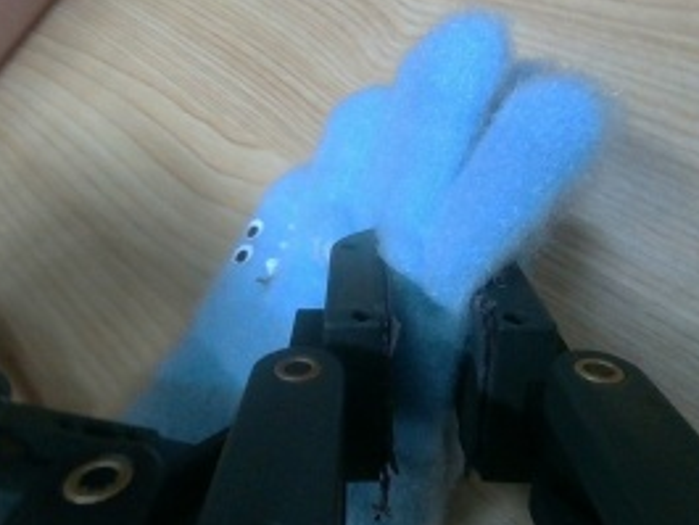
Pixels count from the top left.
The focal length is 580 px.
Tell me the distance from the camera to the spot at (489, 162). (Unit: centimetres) ~7.4 centimeters
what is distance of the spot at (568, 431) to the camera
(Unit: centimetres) ~6.2 centimeters
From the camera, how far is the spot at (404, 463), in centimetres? ~8.3 centimeters
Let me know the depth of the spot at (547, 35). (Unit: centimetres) ~13.8 centimeters
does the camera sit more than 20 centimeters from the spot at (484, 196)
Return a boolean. false
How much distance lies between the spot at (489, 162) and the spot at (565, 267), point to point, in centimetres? ~5.3 centimeters
